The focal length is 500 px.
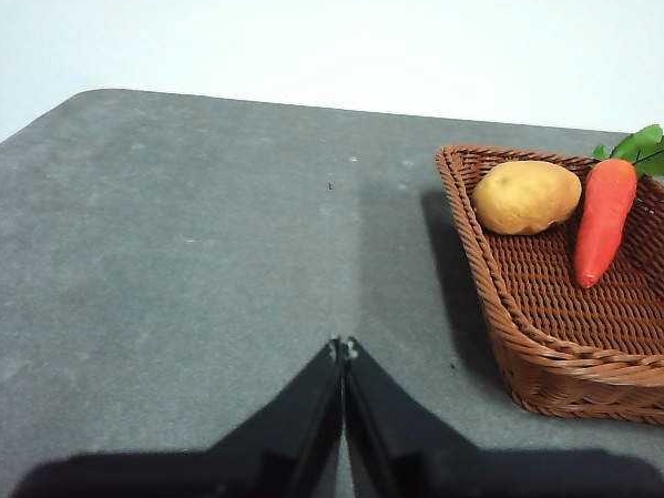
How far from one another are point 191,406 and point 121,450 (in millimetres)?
38

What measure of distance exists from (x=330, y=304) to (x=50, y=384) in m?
0.169

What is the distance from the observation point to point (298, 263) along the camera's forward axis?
383 millimetres

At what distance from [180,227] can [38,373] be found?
16.4 centimetres

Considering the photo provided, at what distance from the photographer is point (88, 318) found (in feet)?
1.018

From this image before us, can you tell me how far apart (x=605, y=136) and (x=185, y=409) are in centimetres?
72.7

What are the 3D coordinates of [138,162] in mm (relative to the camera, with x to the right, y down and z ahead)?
(-193, -86, 508)

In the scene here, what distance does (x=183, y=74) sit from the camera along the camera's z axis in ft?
2.305

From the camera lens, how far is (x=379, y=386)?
10.1 cm

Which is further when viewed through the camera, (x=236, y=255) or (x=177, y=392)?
(x=236, y=255)

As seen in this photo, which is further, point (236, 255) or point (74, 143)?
point (74, 143)

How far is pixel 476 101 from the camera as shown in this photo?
737 millimetres

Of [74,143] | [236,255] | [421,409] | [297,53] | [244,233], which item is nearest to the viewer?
[421,409]

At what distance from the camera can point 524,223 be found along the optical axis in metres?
0.411

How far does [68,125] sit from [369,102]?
391mm

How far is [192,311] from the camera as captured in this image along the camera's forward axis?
0.325 metres

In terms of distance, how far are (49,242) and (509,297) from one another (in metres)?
0.322

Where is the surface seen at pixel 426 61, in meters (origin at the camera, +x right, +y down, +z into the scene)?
(0.132, -0.262, 0.704)

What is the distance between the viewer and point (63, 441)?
0.239m

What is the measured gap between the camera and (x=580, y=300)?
0.362 metres

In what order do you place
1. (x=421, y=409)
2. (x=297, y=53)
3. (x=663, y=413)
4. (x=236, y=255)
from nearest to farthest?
1. (x=421, y=409)
2. (x=663, y=413)
3. (x=236, y=255)
4. (x=297, y=53)

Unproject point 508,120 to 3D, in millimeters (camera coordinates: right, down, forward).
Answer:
(265, -193, 754)

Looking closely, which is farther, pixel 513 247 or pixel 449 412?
pixel 513 247
